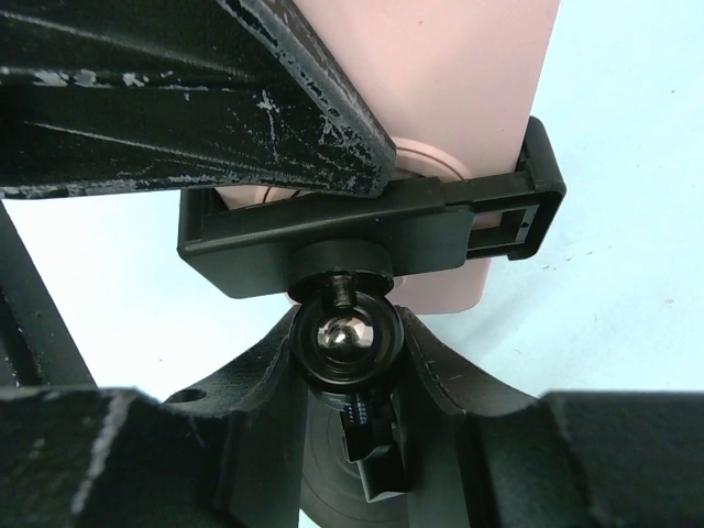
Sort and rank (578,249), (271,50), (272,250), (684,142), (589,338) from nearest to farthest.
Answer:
(271,50) < (272,250) < (589,338) < (578,249) < (684,142)

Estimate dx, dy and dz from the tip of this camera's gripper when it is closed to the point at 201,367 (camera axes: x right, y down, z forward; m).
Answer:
(-0.102, 0.050, 0.135)

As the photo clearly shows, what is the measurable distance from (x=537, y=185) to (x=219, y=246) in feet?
0.253

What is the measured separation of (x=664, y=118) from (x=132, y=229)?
0.415 meters

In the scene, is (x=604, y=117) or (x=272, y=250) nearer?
(x=272, y=250)

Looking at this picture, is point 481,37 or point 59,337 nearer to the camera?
point 481,37

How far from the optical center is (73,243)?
32.9 cm

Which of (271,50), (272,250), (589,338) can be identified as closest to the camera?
(271,50)

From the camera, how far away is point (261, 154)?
86 mm

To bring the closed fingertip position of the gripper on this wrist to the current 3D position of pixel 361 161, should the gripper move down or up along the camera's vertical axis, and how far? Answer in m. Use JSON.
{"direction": "up", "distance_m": 0.039}

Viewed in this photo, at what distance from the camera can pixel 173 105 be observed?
76 mm

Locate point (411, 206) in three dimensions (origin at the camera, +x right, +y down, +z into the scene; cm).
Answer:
(1.3, -1.4, 10.0)

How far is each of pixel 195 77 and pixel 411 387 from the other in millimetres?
66

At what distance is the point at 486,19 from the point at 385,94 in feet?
0.072

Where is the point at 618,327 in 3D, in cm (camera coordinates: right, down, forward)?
(16.5, 3.8, 26.9)

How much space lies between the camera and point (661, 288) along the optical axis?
275 millimetres

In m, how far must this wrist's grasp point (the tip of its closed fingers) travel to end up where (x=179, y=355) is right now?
0.188

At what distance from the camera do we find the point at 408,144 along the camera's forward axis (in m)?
0.096

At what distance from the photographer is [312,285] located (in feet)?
0.355

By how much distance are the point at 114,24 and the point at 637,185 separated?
0.338m

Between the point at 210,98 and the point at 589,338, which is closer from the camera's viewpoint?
the point at 210,98

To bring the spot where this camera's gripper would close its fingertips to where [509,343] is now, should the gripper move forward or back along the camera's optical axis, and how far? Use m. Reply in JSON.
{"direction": "forward", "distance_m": 0.122}

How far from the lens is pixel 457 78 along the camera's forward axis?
8.2 cm

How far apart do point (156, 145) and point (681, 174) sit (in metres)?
0.353

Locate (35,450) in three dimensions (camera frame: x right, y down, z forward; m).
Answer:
(-0.024, 0.014, 0.032)

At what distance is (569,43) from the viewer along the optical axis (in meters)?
0.358

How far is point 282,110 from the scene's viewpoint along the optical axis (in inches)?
3.10
